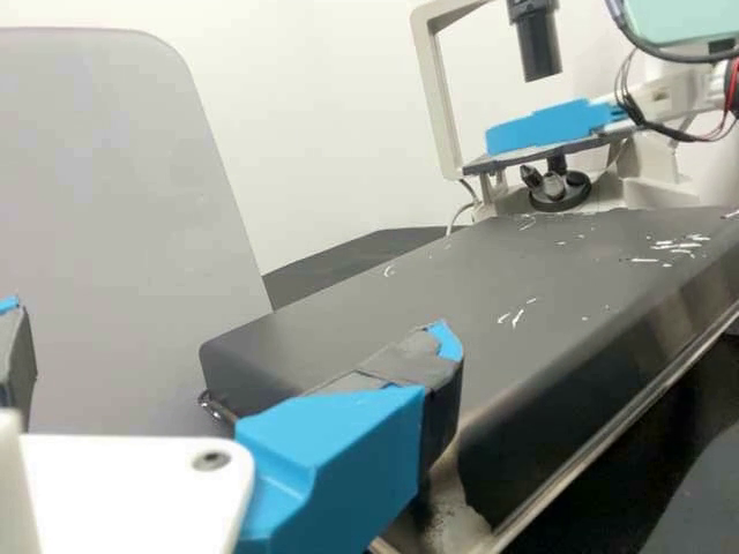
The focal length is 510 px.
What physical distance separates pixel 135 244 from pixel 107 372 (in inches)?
4.15

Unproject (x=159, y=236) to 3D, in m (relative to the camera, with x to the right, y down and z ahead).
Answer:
(-0.177, -0.037, 0.446)

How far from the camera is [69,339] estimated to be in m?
0.397

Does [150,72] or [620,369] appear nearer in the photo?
[620,369]

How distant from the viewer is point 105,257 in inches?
16.39

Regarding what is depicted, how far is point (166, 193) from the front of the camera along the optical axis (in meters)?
0.452

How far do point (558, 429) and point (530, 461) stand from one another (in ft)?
0.067

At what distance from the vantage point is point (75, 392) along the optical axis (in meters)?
0.399

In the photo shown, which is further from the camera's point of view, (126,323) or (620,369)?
(126,323)

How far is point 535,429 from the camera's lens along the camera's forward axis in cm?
19.8

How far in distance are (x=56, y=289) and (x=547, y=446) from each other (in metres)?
0.363

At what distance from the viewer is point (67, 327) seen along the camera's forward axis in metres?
0.397

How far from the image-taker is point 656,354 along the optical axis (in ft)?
0.826

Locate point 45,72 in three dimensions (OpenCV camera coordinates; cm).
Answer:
(-24.1, -15.6, 39.5)

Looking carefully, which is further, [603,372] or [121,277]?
[121,277]

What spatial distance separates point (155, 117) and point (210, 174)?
0.065m

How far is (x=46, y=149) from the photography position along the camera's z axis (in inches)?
15.47
